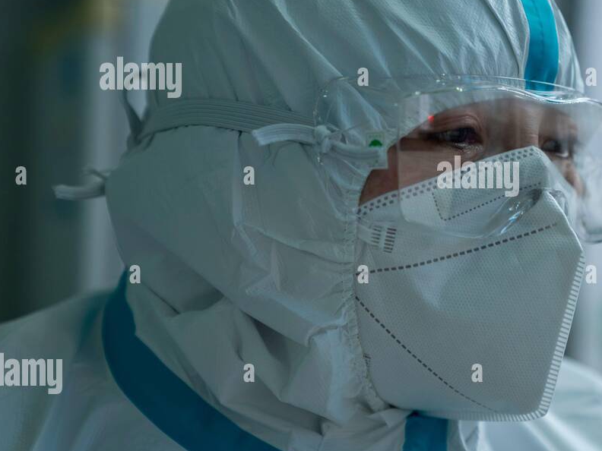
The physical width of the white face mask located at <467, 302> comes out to 11.1 centimeters.
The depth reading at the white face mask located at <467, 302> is 60.9 centimeters.
